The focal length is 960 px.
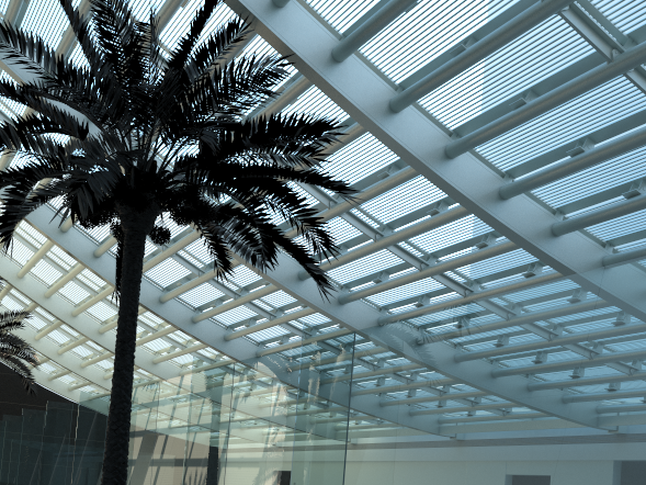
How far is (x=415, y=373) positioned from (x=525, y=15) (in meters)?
4.52

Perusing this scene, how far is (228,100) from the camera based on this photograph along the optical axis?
10.5 m

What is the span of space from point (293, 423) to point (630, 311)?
4.39 m

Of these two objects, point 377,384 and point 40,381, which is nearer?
point 377,384

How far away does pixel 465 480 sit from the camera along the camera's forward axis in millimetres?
6632

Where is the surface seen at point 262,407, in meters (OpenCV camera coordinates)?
(-0.63, 1.73, 10.02)

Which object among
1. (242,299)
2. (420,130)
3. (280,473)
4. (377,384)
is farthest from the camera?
(242,299)

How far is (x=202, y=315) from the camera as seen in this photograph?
23050 mm

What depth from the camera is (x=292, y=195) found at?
39.4 ft

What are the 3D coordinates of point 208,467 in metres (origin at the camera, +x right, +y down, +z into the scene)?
(-1.28, 2.53, 10.56)

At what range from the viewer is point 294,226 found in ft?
55.2

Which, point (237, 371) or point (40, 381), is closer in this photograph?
point (237, 371)

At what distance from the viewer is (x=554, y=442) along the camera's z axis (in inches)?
233

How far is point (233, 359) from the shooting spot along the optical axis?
24216 mm

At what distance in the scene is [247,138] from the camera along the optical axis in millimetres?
10856

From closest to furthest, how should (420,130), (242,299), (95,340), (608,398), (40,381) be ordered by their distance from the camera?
(608,398)
(420,130)
(242,299)
(95,340)
(40,381)

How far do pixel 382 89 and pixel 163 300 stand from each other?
11.9 meters

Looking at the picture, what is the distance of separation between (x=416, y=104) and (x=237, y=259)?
20.4 ft

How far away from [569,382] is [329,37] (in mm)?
7445

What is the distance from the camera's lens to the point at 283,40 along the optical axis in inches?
477

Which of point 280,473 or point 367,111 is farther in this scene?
point 367,111

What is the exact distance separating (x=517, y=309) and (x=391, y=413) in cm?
164

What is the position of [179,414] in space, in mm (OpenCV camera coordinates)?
(-1897, 2244, 12430)
